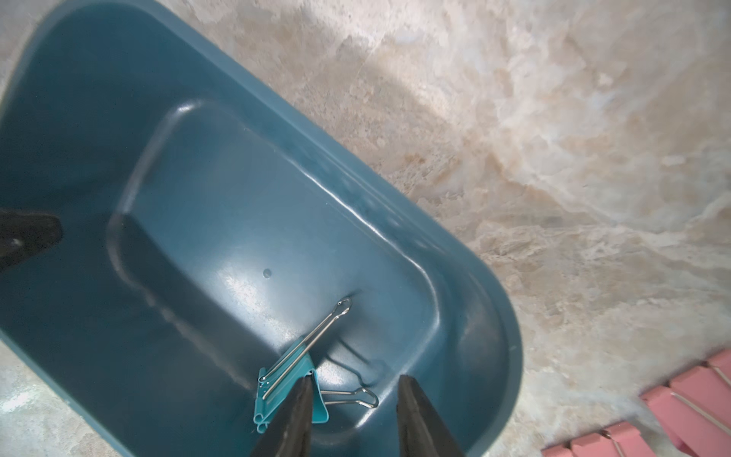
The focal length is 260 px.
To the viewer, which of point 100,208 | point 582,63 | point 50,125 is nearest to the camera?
point 50,125

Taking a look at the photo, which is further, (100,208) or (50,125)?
(100,208)

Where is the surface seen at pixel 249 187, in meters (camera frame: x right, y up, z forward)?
(-0.067, 0.033, 0.163)

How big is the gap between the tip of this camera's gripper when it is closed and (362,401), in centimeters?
8.7

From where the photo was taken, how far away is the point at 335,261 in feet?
0.529

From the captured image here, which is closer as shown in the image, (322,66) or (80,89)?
(80,89)

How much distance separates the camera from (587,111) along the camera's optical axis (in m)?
0.140

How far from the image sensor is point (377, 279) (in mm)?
159

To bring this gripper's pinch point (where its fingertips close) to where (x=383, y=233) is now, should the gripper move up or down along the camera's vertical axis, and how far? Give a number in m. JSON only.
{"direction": "up", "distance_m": 0.055}

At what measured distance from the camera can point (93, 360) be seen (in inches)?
5.16

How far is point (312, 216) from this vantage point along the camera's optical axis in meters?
0.160

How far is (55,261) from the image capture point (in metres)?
0.143

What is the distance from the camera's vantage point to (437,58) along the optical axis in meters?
0.148

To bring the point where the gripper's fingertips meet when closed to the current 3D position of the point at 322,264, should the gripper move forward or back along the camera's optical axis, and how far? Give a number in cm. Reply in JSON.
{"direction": "forward", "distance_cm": 6.7}

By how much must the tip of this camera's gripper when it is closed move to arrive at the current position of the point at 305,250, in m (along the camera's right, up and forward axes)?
(-0.032, 0.046, 0.068)

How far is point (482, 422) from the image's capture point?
100 millimetres

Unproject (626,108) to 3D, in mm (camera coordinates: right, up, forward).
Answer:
(146, 67, 138)

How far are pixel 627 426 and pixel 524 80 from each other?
0.627ft

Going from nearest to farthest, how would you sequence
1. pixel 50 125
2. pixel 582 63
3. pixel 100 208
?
pixel 50 125
pixel 582 63
pixel 100 208

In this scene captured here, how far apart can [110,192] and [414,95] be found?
0.639 feet

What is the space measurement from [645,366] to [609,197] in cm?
9.3

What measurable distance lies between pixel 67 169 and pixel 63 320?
74mm

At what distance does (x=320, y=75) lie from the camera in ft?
0.518

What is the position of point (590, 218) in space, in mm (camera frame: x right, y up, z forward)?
(133, 13, 144)

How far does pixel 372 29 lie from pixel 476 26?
0.059 meters

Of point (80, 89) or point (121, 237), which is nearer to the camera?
point (80, 89)

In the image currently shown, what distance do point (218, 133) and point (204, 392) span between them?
149mm
